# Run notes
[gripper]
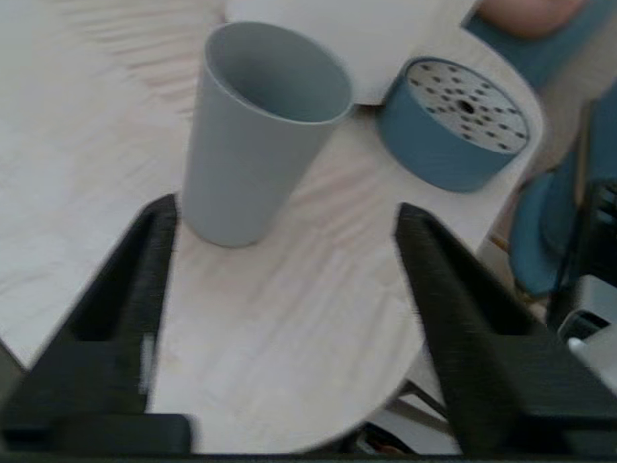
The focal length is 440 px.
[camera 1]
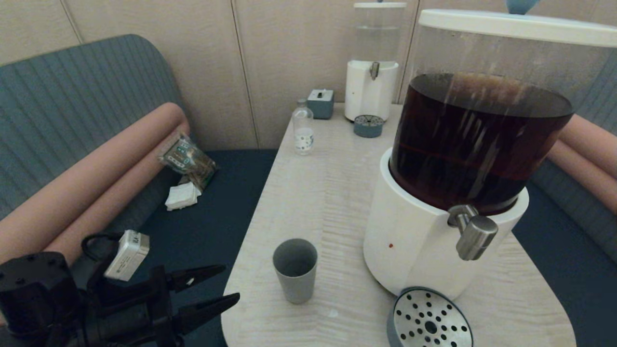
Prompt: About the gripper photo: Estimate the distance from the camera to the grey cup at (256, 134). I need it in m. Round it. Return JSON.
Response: {"value_m": 0.21}

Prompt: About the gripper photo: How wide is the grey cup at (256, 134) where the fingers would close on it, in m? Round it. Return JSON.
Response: {"value_m": 0.07}

